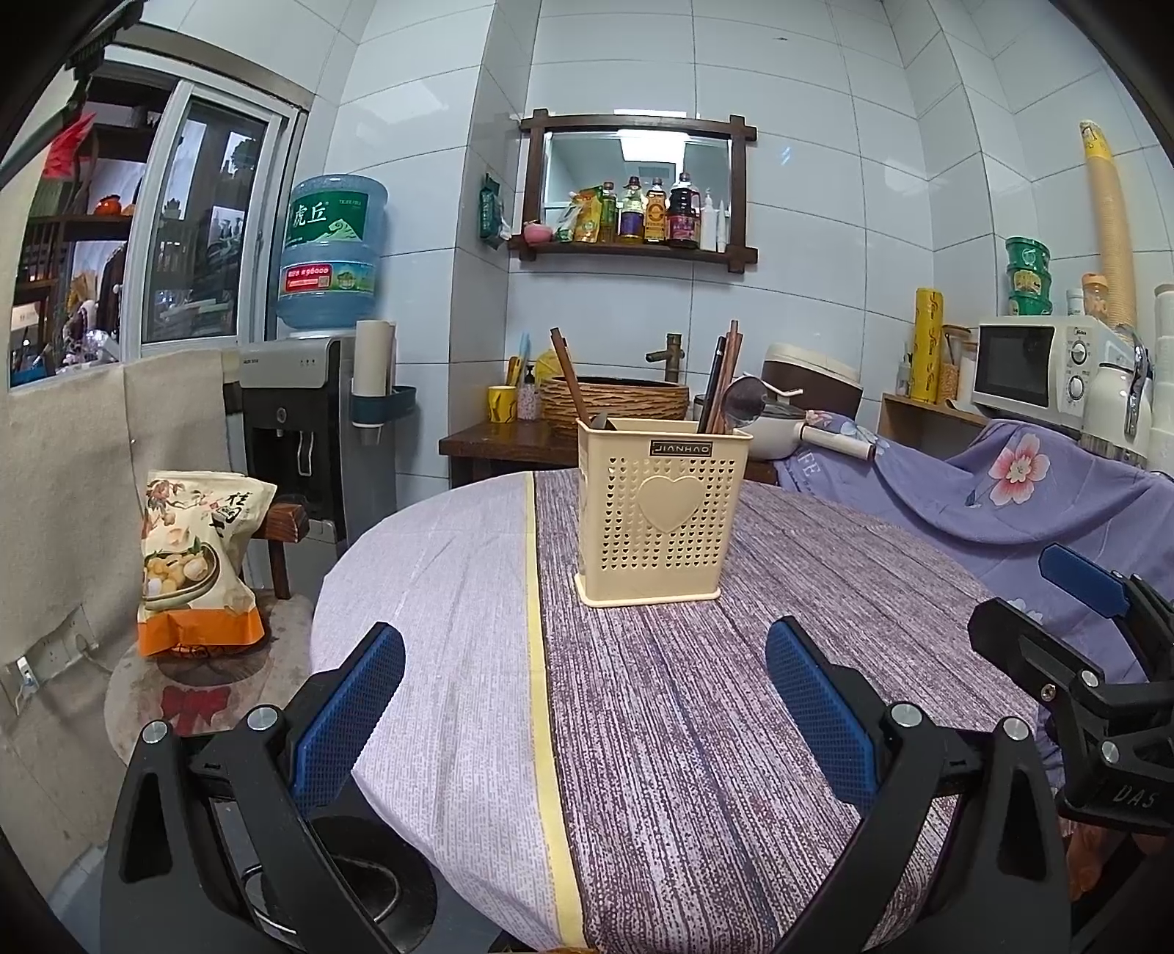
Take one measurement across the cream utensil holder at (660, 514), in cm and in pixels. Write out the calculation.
Real span ≈ 13.4 cm
Edge pixels: (579, 511), (733, 514)
Span in the image = sqrt((733 - 579)^2 + (514 - 511)^2) = 154 px
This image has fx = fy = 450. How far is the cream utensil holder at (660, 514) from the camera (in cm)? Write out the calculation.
Distance = focal length * real span / span in the image = 450 * 13.4 / 154 = 39.2 cm
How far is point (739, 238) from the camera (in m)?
1.174
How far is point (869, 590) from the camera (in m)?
0.415
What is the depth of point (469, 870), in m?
0.146
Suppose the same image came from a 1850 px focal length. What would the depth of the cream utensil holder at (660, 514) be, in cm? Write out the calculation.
Distance = focal length * real span / span in the image = 1850 * 13.4 / 154 = 161.0 cm
